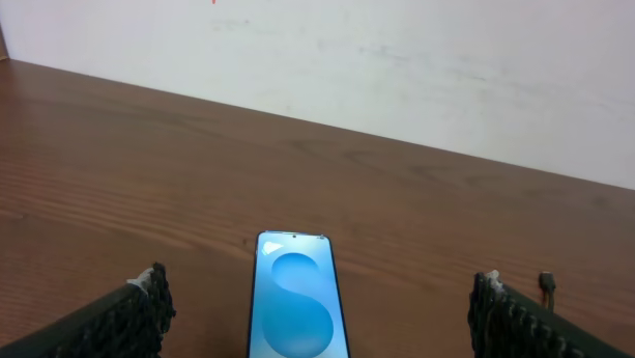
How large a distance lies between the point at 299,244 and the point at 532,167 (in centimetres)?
53.1

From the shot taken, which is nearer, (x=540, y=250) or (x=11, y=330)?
(x=11, y=330)

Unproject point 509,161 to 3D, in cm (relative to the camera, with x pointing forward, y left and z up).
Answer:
(62.8, -36.4, 3.3)

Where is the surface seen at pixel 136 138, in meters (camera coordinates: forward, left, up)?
(0.457, 0.245, 0.055)

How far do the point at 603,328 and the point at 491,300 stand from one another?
13.93 inches

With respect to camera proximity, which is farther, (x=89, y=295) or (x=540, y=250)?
(x=540, y=250)

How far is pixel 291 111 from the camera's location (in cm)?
60.1

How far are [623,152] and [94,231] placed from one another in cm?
83.1

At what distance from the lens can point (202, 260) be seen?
30.7cm

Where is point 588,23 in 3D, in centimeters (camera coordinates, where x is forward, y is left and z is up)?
(50.1, -41.6, 23.8)

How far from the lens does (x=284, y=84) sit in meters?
0.58

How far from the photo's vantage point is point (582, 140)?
23.56 inches

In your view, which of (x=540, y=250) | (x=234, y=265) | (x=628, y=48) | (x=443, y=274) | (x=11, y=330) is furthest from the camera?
(x=628, y=48)

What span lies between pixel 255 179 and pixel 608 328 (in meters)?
0.41

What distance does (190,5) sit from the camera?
52.1cm

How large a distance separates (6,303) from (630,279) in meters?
0.63

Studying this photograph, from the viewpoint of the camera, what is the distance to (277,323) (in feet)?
0.85

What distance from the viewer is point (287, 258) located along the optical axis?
0.32 meters

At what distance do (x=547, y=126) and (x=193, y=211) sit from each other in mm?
603

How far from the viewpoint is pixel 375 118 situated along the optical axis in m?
0.60

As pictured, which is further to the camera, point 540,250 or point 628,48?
point 628,48

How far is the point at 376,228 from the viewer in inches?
15.50

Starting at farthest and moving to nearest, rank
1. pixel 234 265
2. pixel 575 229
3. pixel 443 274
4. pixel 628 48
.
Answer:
pixel 628 48
pixel 575 229
pixel 443 274
pixel 234 265
